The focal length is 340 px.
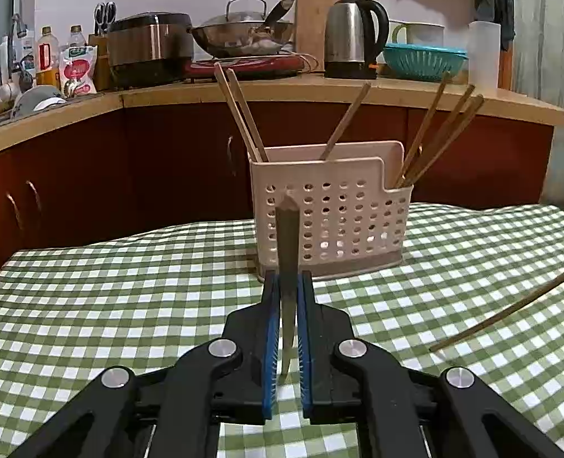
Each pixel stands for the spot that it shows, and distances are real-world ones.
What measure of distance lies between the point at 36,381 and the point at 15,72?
1.097 metres

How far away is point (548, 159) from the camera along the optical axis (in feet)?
2.026

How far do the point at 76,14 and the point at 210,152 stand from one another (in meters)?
1.077

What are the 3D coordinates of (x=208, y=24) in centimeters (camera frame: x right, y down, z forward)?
(-21.3, -57.1, 83.1)

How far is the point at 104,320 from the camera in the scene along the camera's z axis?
336 millimetres

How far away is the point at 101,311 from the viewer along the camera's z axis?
34.9cm

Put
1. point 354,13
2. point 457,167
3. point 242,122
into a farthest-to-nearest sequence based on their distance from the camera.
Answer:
1. point 354,13
2. point 457,167
3. point 242,122

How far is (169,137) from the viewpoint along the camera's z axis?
837 mm

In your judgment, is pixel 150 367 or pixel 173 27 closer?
pixel 150 367

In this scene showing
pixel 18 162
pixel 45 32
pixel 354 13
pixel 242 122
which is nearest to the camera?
pixel 242 122

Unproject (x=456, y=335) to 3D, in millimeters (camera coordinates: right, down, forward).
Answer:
(173, 111, 302)

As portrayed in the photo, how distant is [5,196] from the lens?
1.663 feet

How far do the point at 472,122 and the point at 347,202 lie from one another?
18.76 inches

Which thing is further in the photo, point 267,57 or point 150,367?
point 267,57

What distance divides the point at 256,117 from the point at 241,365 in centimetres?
73.7

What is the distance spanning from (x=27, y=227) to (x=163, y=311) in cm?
45.9

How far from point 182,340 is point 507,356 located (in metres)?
0.320

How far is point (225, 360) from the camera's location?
0.244ft

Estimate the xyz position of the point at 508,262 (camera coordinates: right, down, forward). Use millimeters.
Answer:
(313, 53, 402)

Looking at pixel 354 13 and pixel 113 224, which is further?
pixel 113 224

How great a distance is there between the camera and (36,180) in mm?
586

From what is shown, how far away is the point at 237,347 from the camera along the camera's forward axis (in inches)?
3.09

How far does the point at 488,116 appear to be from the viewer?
61.5cm
